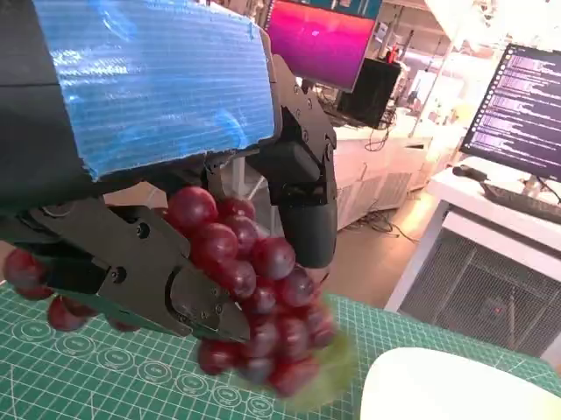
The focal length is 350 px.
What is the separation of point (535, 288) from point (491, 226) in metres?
0.317

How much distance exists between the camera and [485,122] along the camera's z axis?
4.537 ft

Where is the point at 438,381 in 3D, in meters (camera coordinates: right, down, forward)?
(0.139, 0.148, 0.297)

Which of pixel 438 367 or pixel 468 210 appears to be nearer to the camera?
pixel 438 367

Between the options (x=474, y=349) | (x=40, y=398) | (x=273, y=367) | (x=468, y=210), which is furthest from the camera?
(x=468, y=210)

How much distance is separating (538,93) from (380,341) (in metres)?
1.348

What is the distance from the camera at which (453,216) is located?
4.019 ft

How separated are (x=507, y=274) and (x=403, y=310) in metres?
0.438

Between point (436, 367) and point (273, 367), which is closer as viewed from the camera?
point (273, 367)

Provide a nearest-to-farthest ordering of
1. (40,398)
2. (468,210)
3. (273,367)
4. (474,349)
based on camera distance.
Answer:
(273,367) < (40,398) < (474,349) < (468,210)

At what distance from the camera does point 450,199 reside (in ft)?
3.887

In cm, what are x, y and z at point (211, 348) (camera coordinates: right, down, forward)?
(-2.6, 5.3, 13.3)

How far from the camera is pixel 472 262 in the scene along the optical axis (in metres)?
1.337

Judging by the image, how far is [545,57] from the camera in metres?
1.222

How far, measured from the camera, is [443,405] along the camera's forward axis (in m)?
0.298

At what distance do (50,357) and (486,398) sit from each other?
0.356 m

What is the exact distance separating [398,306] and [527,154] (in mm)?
792

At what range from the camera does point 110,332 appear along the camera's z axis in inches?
11.10

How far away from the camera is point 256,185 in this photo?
71.59 inches

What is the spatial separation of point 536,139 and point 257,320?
152.8 centimetres

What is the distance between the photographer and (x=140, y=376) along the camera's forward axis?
25.4 centimetres

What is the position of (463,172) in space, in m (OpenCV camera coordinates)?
(0.734, -0.158, 1.363)

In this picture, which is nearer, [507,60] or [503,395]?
[503,395]
